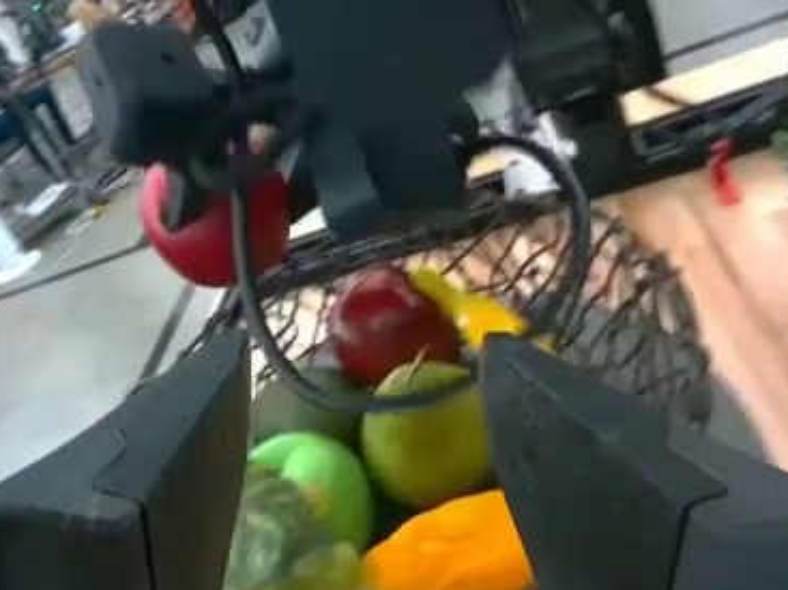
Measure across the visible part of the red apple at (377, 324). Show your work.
Real size ≈ 7.5 cm
Edges: (326, 339), (438, 307)
Apparent size = sqrt((438 - 326)^2 + (339 - 307)^2) = 116 px
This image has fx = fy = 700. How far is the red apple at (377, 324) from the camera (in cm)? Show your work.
Distance = focal length * real size / apparent size = 700 * 7.5 / 116 = 45.3 cm
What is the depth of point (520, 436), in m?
0.090
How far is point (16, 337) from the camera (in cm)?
302.1
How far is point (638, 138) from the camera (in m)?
0.584
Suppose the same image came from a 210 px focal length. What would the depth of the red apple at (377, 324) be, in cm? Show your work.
Distance = focal length * real size / apparent size = 210 * 7.5 / 116 = 13.6 cm
